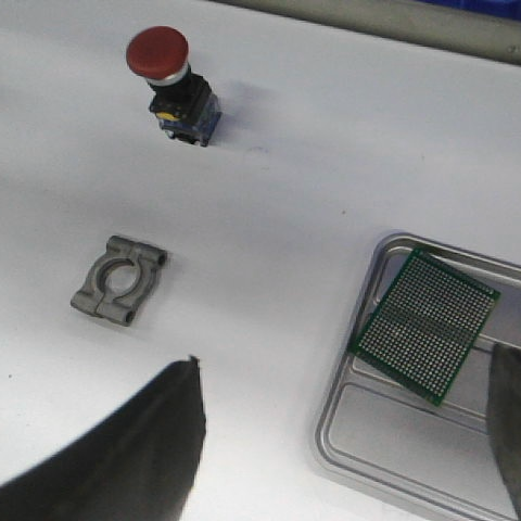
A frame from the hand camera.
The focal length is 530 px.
(1) Could you estimate how far the red-capped push button is from the camera in centimetres? No need to be exact. Spell it out.
Solution: Thirty-two centimetres.
(2) What's the actual width across the red-capped push button in centimetres? No need to be exact. Spell it out.
Solution: Four centimetres.
